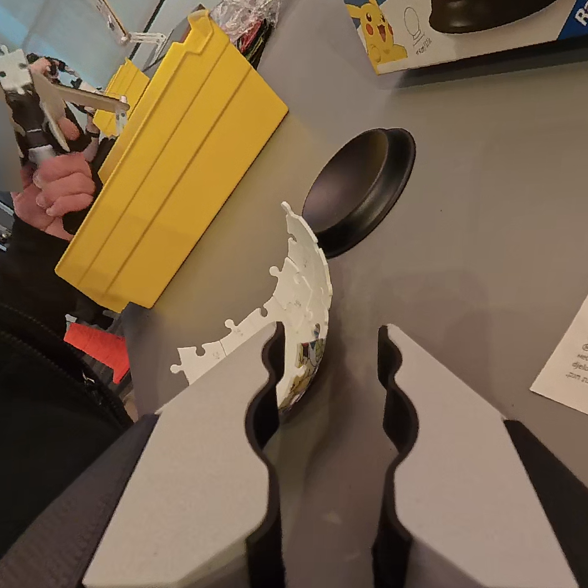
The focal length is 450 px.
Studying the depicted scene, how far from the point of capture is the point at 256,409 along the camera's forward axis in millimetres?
96

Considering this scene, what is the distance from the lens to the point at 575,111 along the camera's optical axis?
0.186 meters

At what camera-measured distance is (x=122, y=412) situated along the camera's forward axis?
13.99 inches

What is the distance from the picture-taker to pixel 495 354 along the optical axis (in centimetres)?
15.3

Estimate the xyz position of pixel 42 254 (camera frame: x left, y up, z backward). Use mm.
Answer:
(285, 36, -557)

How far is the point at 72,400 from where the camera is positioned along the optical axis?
0.320 meters

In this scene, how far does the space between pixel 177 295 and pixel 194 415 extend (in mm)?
404

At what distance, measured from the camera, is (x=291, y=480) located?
20.2cm

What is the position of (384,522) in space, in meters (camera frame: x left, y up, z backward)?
(-0.016, -0.040, -0.070)

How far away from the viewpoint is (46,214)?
0.565 metres

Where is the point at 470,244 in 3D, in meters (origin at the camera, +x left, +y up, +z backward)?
(-0.077, 0.019, -0.192)

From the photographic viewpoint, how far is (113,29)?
2.273m

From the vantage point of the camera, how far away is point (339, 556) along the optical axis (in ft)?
0.517
